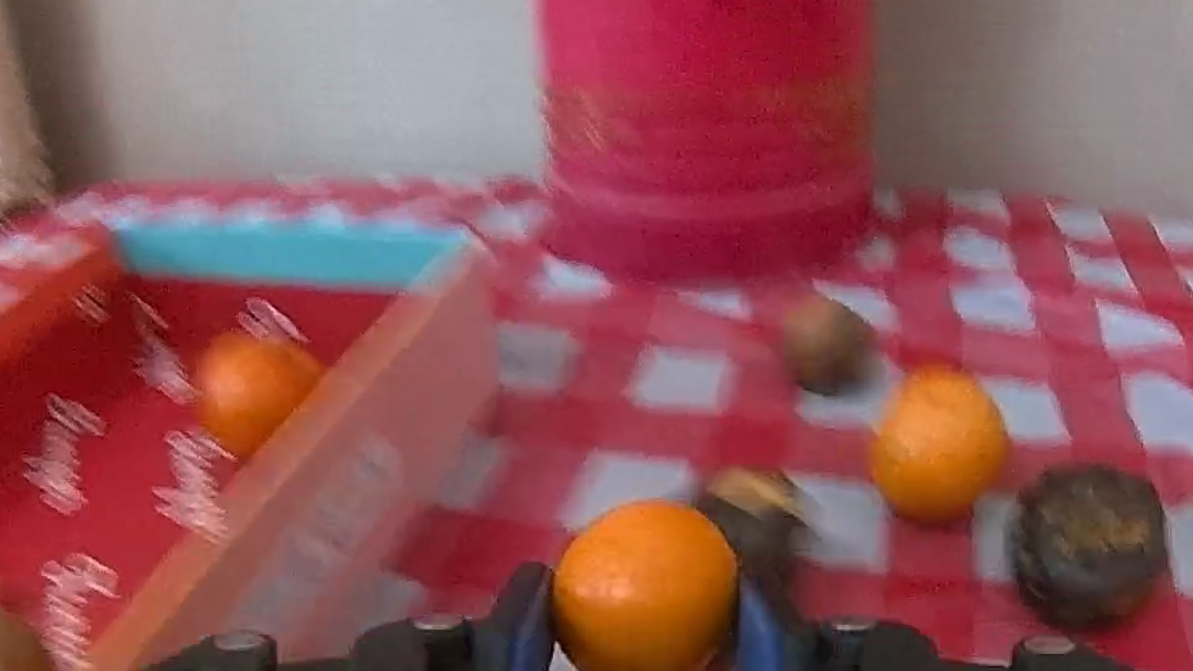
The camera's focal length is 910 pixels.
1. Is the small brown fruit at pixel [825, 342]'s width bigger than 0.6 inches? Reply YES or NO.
YES
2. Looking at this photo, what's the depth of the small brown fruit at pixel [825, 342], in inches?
11.3 inches
